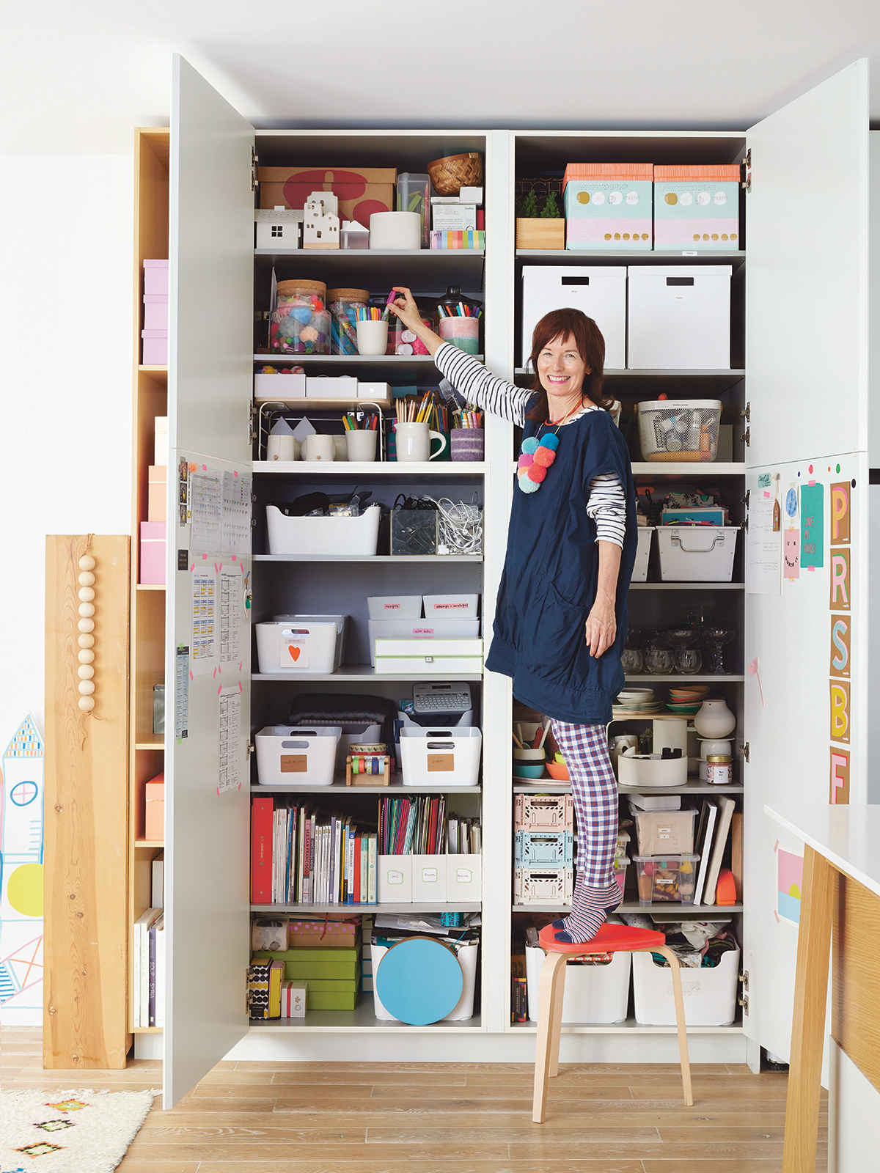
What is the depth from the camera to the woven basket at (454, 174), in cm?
256.4
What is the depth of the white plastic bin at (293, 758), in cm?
254.7
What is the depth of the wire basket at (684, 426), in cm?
252.9
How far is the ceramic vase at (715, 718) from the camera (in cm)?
259.4
